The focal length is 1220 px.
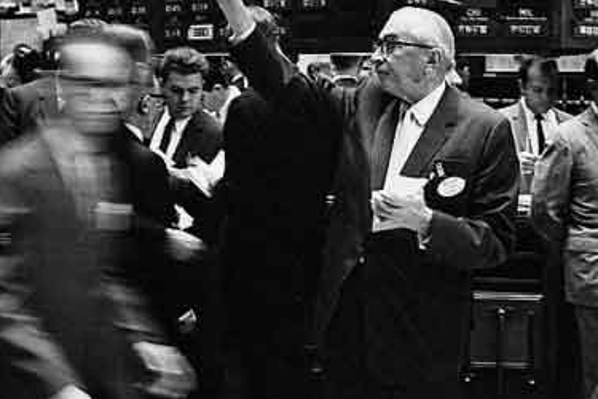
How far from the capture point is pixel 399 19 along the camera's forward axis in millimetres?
3871

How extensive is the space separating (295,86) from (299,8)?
15.9 feet

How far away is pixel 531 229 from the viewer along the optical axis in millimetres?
5544

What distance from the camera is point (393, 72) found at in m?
3.88

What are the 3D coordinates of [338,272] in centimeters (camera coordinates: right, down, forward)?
(13, 23, 385)

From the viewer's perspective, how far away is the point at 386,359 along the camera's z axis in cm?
370

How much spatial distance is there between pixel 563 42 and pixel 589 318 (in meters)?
3.30

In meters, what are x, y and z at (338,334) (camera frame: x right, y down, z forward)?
(0.12, 0.42, 3.84)

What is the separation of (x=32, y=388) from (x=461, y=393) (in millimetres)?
3200

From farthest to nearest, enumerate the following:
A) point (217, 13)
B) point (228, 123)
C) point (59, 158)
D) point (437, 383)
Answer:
point (217, 13) → point (228, 123) → point (437, 383) → point (59, 158)

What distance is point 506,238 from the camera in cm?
385

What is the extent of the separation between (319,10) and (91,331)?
243 inches

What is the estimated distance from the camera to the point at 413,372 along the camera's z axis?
3694 mm

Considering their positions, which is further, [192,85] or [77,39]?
[192,85]

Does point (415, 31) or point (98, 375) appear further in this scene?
point (415, 31)

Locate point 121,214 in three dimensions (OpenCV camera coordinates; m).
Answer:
(-0.43, 0.04, 2.96)

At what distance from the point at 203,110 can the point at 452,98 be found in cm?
204

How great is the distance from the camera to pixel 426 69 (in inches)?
152

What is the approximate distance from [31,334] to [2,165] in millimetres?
401

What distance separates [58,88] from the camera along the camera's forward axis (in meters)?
2.92

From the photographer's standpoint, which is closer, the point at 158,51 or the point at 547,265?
the point at 547,265

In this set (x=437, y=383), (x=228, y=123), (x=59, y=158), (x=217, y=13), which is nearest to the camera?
(x=59, y=158)

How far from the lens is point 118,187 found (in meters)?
3.07
